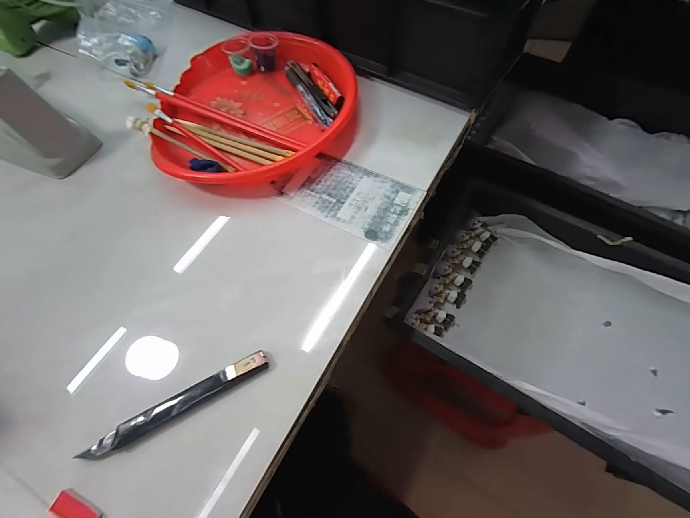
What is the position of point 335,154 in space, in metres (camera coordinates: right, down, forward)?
(-0.011, -0.118, 0.356)

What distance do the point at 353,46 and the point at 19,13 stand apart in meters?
0.547

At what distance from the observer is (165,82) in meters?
0.456

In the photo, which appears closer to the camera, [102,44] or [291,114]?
[291,114]

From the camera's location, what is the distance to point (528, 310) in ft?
1.722

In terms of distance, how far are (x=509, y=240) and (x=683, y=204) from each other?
464 millimetres

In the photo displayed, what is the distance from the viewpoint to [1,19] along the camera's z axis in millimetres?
472

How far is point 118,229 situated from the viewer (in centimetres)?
35.1

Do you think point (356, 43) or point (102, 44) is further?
point (102, 44)

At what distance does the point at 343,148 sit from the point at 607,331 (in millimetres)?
480

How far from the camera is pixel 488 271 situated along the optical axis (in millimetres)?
547

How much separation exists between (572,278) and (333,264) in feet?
1.429

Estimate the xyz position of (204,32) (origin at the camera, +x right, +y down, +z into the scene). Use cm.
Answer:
(-23.3, -37.6, 51.9)

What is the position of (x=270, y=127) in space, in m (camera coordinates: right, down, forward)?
(-0.090, -0.158, 0.375)

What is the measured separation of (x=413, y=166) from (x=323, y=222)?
0.392ft

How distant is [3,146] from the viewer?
0.375 metres

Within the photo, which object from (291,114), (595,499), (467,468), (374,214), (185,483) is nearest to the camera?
(185,483)

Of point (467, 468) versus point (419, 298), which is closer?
point (419, 298)

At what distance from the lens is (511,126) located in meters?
0.809

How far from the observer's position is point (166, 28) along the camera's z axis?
485mm

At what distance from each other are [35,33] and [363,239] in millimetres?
680

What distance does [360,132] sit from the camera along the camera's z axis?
1.216ft

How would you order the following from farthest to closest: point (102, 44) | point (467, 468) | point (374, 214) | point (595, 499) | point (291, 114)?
point (467, 468) > point (595, 499) > point (102, 44) > point (291, 114) > point (374, 214)
